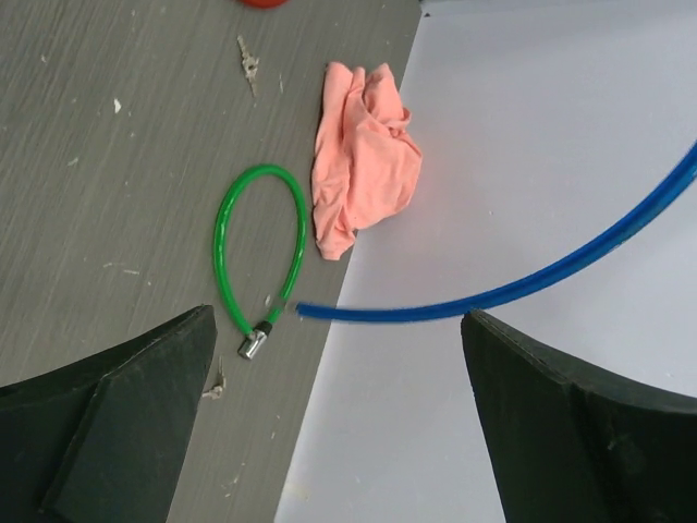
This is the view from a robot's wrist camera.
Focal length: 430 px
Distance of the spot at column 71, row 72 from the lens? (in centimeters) Around 34.2 cm.
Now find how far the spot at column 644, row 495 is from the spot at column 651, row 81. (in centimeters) Roughly 87.0 cm in a straight line.
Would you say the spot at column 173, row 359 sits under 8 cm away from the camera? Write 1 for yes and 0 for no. 0
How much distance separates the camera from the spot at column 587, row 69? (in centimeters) Approximately 75.7 cm.
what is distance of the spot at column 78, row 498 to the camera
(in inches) That's 3.0 in.
